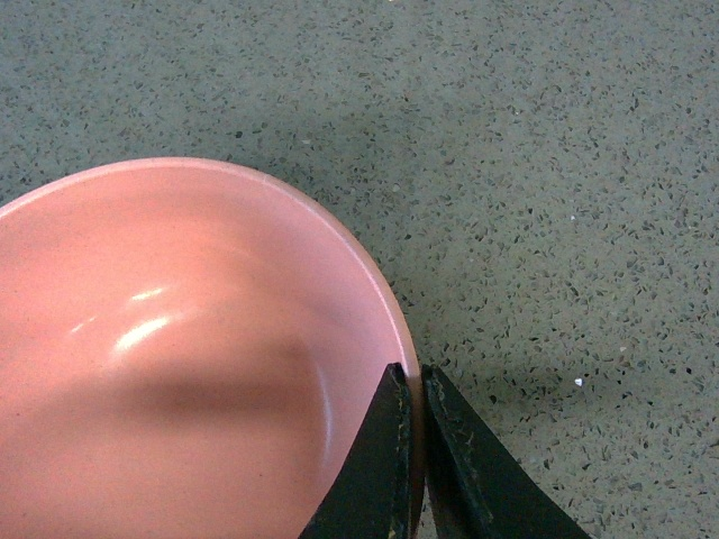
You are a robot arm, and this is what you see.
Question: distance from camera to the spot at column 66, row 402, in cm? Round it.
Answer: 14 centimeters

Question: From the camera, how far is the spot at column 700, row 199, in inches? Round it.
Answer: 7 inches

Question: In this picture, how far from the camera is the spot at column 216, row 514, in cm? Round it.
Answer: 13 centimeters

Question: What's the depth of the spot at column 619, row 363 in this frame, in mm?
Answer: 155 millimeters

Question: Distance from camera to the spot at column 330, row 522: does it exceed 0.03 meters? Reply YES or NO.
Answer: YES

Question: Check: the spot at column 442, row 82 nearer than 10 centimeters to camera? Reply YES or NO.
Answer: NO

